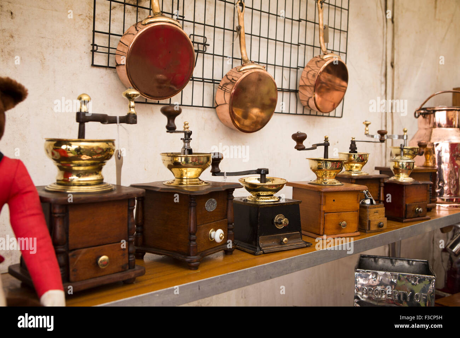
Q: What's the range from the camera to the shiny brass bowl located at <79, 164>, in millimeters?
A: 730 mm.
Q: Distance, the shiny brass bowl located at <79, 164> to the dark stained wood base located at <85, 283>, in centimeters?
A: 14.3 cm.
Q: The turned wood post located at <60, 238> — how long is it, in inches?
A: 3.5 in.
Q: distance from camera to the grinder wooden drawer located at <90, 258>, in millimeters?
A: 724 mm.
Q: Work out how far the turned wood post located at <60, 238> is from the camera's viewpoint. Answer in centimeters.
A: 70.0 cm.
